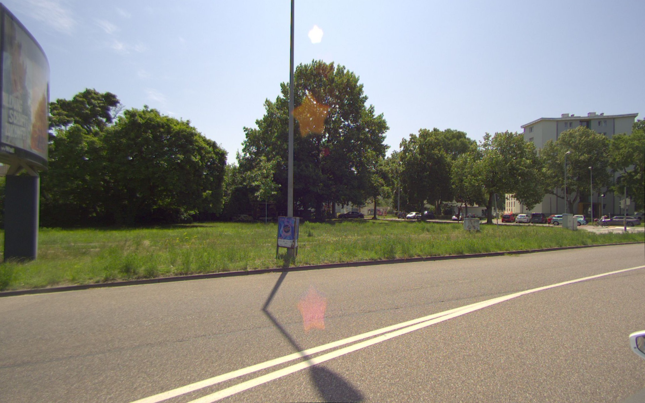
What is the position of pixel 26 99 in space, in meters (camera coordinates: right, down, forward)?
(-7.48, -2.51, 8.29)

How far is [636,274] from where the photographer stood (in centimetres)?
818

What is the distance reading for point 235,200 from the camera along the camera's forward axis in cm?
4269

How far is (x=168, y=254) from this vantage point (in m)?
8.41

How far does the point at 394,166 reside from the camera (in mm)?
50689

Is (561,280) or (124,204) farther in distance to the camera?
(124,204)

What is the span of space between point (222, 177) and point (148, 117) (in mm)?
10807

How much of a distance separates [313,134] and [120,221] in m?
24.3

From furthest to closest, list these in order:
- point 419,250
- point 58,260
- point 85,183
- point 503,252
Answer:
point 85,183, point 503,252, point 419,250, point 58,260

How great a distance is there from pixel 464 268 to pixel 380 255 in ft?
8.29

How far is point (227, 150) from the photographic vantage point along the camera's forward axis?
34315mm

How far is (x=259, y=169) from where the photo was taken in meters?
39.6

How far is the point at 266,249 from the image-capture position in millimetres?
10864

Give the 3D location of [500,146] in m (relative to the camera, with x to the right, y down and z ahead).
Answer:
(21.35, -6.67, 40.35)

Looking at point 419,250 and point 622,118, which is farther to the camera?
point 622,118

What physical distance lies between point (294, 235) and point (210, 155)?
79.7ft

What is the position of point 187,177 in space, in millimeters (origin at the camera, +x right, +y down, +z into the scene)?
(-11708, -2156, 28257)

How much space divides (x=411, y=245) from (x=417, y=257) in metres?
1.37

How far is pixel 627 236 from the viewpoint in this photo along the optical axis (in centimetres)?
1905

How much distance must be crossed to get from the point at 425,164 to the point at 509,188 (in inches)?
442

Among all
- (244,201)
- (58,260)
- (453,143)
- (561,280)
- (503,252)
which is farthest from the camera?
(453,143)

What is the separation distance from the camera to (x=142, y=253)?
8.45 meters

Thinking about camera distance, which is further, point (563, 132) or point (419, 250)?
point (563, 132)
